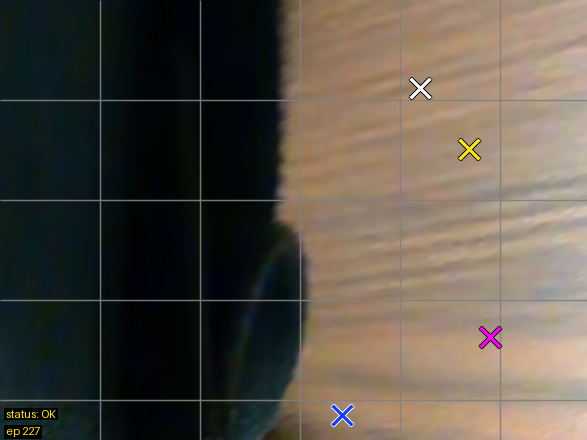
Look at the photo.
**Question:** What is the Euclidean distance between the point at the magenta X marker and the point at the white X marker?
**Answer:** 3.4 cm

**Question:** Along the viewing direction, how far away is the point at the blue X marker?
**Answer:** 13.4 cm

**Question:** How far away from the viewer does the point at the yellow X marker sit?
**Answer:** 11.1 cm

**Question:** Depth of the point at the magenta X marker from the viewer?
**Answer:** 12.3 cm

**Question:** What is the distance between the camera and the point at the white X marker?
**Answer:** 10.9 cm

